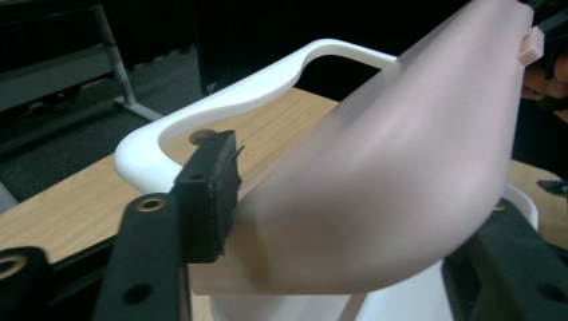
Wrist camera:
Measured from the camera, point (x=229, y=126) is 52.7 centimeters away.
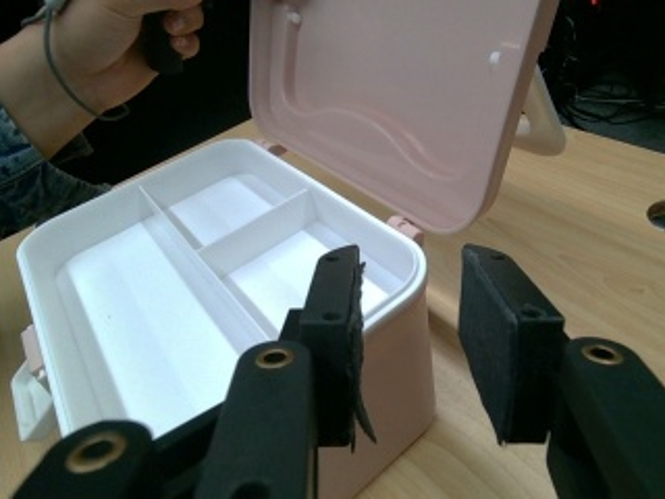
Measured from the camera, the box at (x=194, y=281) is 26.4 centimeters away.
